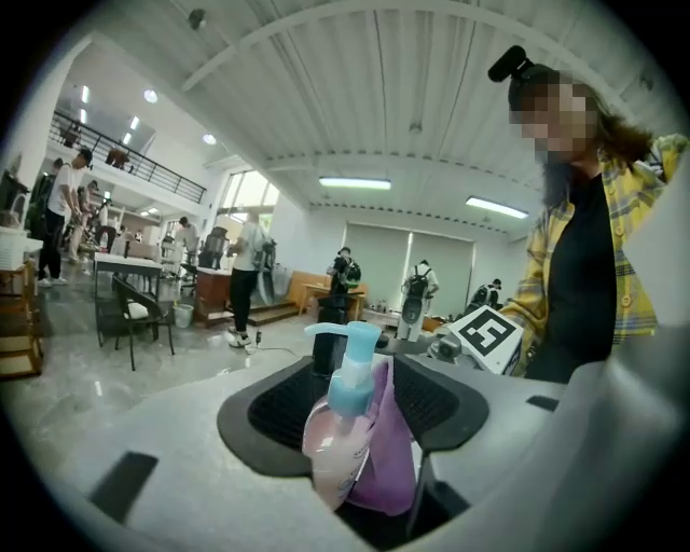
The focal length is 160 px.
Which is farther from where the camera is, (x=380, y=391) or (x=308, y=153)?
(x=308, y=153)

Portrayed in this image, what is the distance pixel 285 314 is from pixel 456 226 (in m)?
4.46

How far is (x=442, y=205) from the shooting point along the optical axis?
3036 mm

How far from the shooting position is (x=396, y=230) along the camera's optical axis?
406.9cm

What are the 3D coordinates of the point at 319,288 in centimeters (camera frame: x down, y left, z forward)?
(25.5, 73.8, 361.9)

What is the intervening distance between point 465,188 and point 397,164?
1272 mm

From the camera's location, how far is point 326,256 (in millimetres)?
4243

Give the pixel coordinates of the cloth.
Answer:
[392,458]

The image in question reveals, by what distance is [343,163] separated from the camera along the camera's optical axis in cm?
233.3

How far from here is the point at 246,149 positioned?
6.186ft

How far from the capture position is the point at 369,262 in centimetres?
416.9

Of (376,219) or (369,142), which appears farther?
(376,219)

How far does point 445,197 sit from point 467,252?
1.71 meters

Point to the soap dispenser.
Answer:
(335, 442)

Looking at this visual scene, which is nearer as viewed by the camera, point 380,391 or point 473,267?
point 380,391

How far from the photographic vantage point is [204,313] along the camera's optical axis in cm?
168.6

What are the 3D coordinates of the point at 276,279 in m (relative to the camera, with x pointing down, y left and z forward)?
(0.069, 1.963, 3.990)

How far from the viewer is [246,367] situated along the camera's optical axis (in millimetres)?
1259

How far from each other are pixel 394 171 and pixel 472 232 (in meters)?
2.71
